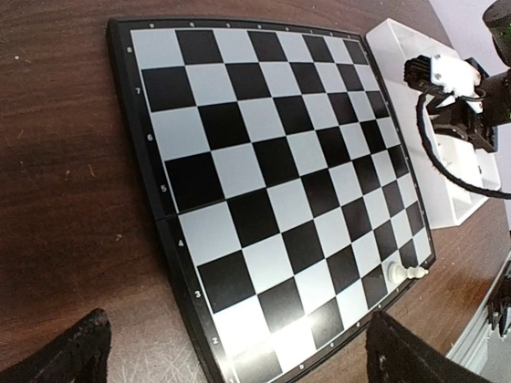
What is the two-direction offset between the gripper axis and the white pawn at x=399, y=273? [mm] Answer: right by 143, down by 94
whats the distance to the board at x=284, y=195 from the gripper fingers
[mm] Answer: 129
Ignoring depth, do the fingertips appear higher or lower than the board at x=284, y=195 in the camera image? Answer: lower
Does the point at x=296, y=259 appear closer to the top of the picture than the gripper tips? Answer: yes
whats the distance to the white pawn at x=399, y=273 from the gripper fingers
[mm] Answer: 209
